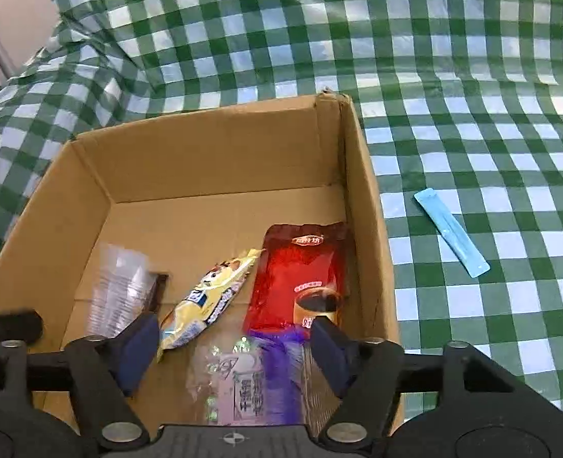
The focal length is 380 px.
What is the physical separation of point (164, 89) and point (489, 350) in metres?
0.583

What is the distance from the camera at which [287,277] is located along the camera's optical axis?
1.011ft

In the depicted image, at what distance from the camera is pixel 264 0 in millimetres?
482

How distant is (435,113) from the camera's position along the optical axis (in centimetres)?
46.9

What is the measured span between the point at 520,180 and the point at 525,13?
289 millimetres

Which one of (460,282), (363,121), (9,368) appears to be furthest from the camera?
(363,121)

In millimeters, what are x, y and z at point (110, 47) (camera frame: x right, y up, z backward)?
(-269, 296, -523)

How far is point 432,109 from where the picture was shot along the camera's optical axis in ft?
1.560

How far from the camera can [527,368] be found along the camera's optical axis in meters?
0.251

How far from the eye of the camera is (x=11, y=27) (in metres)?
0.707

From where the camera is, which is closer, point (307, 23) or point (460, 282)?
point (460, 282)

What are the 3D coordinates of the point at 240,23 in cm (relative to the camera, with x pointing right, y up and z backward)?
(-5.3, 30.5, -50.8)

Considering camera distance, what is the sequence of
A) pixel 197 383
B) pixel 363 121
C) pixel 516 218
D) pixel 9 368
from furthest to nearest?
1. pixel 363 121
2. pixel 516 218
3. pixel 197 383
4. pixel 9 368

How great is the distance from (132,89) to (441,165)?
18.78 inches

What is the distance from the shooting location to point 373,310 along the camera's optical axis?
21.5 centimetres

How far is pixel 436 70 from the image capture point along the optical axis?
0.505 meters

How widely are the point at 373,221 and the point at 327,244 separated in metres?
0.104

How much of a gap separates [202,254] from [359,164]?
0.171 meters

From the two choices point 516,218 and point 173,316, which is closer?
point 173,316

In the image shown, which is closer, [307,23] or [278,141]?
[278,141]

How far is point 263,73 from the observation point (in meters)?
0.552

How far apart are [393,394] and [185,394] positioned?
0.231 m

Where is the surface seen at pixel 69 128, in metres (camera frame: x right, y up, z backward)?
(-0.278, 0.136, -0.439)
